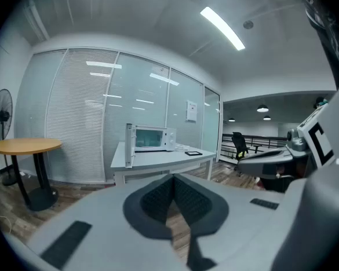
> which is deeper the microwave @ x=151, y=139 or the point at x=208, y=65
The point at x=208, y=65.
> How far apart, point to point, are the microwave @ x=151, y=139 and the point at x=228, y=123, in m?
5.91 metres.
> For the point at x=228, y=123 and the point at x=212, y=147, whose distance to the camera is larger?
The point at x=228, y=123.
> Measure how much further back the point at x=236, y=121 is relative to the point at x=242, y=185. In m, please.
3.41 metres.
> Estimate the distance between the camera and the point at x=226, y=70. In m, please.
2.35 metres.
> Tell me if the point at x=168, y=55 is beyond 4 metres from the camera. True or false?
False.
